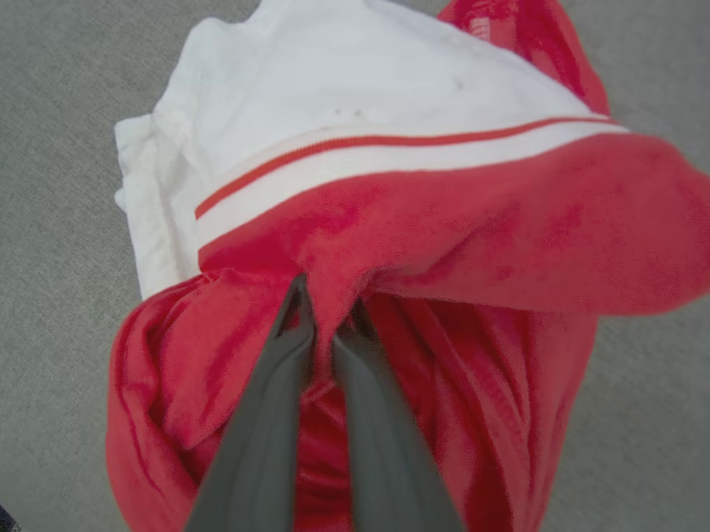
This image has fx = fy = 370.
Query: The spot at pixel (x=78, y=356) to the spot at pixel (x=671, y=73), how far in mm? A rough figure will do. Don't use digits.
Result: two hundred eighty millimetres
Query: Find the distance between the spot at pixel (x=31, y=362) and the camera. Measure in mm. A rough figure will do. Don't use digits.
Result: one hundred forty-nine millimetres
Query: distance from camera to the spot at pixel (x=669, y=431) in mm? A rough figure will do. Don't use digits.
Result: one hundred thirty-seven millimetres
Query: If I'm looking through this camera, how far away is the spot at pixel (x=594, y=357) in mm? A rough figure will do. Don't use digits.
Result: one hundred thirty-nine millimetres
